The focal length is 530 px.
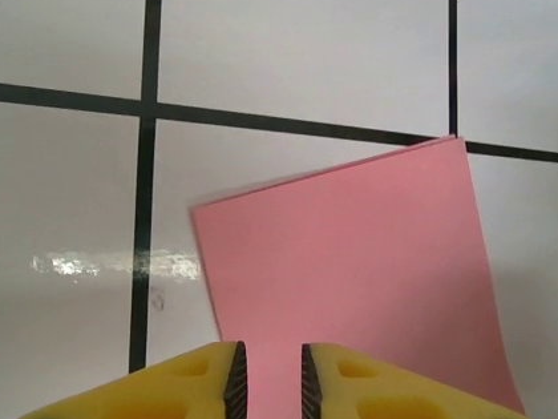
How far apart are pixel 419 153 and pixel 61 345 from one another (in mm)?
113

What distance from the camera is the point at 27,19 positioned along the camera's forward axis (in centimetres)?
11.0

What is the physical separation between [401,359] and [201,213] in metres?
0.077

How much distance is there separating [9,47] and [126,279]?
0.057 meters

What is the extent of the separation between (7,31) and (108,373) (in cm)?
7.8

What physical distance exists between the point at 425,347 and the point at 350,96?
0.080m

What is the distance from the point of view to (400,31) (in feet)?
0.525

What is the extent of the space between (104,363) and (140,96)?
0.061 metres

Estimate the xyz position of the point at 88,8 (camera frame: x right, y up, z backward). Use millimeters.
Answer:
(-44, 46, -116)

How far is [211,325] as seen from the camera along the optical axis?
0.131 m

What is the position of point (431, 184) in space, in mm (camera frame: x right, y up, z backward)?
(48, 8, -166)

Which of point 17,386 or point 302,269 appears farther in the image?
point 302,269

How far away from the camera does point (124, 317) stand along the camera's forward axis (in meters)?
0.121

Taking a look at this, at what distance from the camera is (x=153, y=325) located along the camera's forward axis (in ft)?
0.406

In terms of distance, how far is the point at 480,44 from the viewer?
0.581 ft

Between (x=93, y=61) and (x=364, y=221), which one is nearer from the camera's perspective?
(x=93, y=61)

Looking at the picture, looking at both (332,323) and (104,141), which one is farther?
(332,323)

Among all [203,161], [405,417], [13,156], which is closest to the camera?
[405,417]

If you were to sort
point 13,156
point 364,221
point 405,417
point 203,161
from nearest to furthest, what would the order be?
point 405,417 → point 13,156 → point 203,161 → point 364,221

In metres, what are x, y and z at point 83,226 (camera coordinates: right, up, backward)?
(-0.044, -0.004, -0.116)

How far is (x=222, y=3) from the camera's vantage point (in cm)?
13.2

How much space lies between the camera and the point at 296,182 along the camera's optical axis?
14.2cm

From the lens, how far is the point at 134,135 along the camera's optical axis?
4.78 inches
